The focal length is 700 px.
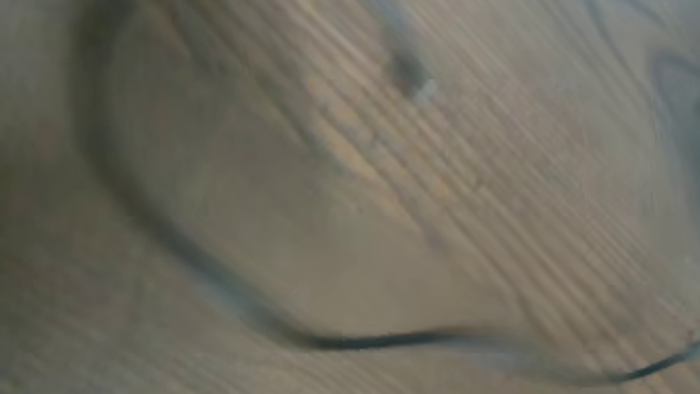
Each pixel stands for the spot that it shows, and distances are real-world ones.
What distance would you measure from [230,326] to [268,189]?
69 millimetres

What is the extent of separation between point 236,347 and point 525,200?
21.6cm

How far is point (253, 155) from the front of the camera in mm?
341

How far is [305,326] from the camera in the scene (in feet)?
1.14

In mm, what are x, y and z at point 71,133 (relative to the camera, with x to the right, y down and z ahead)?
(-119, -27, 292)

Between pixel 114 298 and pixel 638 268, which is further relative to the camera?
pixel 638 268

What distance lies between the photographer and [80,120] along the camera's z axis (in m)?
0.29

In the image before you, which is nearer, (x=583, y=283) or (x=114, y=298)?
(x=114, y=298)

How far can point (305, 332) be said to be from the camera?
1.137 feet

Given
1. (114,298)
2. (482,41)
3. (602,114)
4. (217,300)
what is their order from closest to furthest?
1. (114,298)
2. (217,300)
3. (482,41)
4. (602,114)

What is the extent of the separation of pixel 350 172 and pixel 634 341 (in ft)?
0.85

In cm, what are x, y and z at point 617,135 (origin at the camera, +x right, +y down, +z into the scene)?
(19.2, -4.4, 50.9)

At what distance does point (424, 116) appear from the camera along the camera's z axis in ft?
1.33

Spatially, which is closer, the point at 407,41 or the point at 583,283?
the point at 407,41

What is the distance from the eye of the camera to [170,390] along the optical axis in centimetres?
30.4

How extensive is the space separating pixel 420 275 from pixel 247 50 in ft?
0.51

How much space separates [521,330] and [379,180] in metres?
0.14

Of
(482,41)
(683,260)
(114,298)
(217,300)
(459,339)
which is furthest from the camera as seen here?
(683,260)

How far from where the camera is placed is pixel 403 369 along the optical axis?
378 millimetres

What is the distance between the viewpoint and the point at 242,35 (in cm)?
34.5

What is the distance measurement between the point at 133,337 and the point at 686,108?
468 millimetres

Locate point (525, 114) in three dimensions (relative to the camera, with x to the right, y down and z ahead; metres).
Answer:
(0.113, -0.053, 0.455)

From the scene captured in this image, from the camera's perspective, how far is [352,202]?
371 mm
